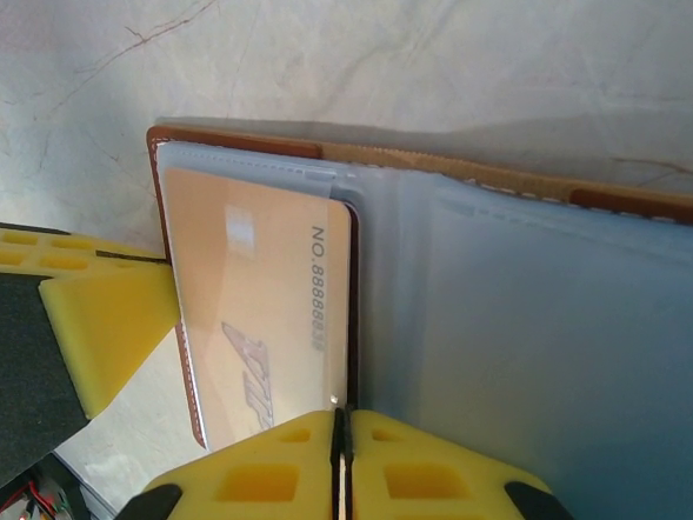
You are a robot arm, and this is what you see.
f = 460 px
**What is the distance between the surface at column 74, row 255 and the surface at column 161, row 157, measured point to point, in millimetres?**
The actual distance between the surface at column 74, row 255 and the surface at column 161, row 157 is close to 34 millimetres.

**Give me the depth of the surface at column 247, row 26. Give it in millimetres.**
The distance between the lens and the surface at column 247, row 26 is 88 millimetres.

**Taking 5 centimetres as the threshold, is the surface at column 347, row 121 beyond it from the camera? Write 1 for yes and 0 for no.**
1

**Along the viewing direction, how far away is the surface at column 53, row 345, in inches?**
The surface at column 53, row 345 sits 3.9 inches from the camera.

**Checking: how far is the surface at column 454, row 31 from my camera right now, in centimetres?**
From the lens, the surface at column 454, row 31 is about 6.7 centimetres away.

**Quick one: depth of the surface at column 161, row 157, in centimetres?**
The distance from the camera to the surface at column 161, row 157 is 10.9 centimetres.

